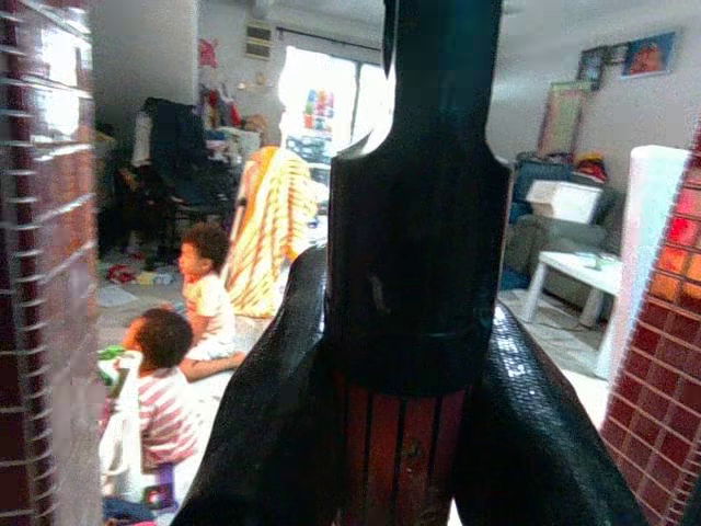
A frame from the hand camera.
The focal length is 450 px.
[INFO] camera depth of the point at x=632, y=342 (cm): 82
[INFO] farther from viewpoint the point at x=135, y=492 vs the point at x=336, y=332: point at x=135, y=492
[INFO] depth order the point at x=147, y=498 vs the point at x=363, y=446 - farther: point at x=147, y=498
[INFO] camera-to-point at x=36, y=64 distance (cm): 32
